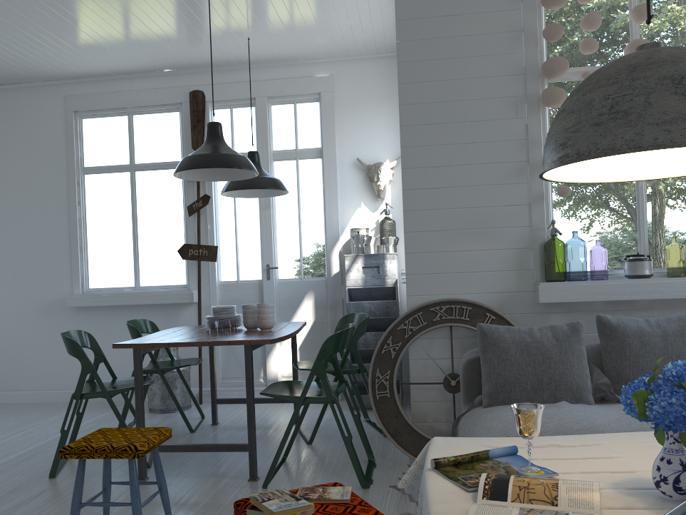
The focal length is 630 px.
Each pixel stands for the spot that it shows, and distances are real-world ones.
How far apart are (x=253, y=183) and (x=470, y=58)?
2.28m

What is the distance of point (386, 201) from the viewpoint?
22.3 feet

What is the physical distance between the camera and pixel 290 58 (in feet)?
22.5

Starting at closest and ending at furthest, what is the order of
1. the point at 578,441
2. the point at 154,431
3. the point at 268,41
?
the point at 578,441 < the point at 154,431 < the point at 268,41

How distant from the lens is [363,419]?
5.72m

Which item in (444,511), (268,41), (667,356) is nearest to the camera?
(444,511)

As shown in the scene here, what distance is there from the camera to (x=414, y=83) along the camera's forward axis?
4444 millimetres

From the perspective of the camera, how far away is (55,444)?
524cm

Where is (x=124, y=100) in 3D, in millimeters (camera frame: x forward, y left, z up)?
(7145, 2464, 1768)

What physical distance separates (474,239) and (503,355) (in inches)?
37.8

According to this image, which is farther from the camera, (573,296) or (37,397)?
(37,397)

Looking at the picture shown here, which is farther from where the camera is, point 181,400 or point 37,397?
point 37,397

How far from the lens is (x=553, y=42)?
4271 mm

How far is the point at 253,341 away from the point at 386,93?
12.2 ft

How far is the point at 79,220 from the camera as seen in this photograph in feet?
23.7

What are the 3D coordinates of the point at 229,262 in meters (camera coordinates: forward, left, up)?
(7.04, 1.27, -0.06)

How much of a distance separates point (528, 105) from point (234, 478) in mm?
3204

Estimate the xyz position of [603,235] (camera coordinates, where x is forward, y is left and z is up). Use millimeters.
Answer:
(4337, -1780, 153)

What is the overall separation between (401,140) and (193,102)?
134 inches

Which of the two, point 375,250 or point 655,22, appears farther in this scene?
point 375,250

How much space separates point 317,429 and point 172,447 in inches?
47.7

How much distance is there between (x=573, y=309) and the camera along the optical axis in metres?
4.28

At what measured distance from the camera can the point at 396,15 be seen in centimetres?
446
